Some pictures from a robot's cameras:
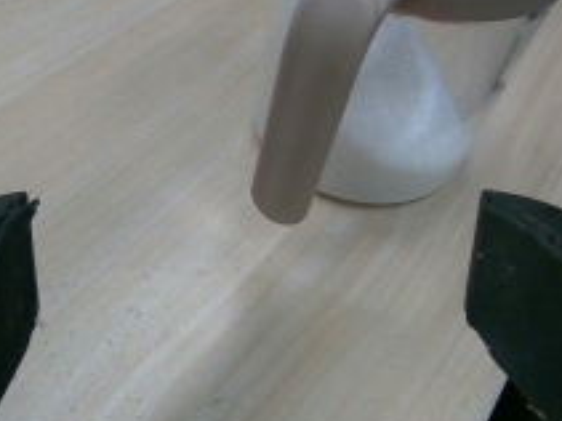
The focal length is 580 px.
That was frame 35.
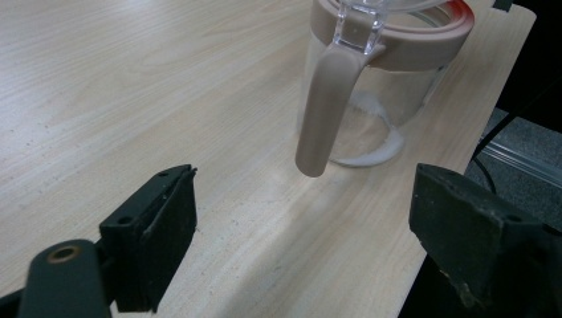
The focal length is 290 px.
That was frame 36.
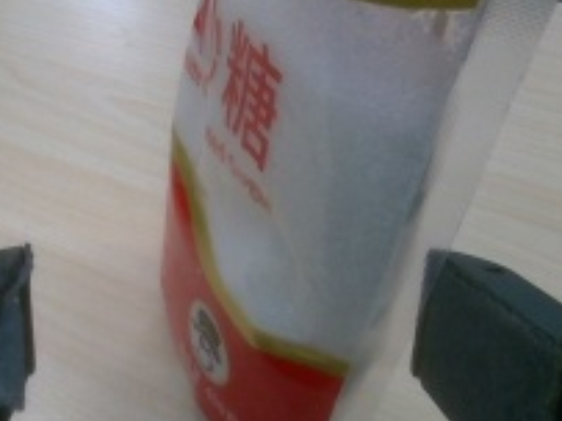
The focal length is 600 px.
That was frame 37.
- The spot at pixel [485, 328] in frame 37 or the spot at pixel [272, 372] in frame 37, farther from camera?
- The spot at pixel [272, 372] in frame 37
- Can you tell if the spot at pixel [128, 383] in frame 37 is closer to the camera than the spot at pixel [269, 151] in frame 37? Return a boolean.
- False
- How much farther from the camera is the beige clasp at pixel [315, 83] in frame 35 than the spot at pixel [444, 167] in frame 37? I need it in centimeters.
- 2.8 cm
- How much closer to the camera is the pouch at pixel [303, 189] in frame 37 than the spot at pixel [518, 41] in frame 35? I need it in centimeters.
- 4.8 cm
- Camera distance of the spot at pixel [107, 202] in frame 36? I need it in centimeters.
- 16.2 cm
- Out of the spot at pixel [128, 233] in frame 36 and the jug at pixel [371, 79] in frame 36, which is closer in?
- The spot at pixel [128, 233] in frame 36
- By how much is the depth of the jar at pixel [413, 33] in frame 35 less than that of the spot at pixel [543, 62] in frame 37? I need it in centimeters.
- 29.3 cm
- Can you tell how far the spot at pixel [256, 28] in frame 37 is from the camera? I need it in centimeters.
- 11.1 cm
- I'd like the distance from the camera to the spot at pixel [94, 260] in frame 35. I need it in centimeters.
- 17.2 cm
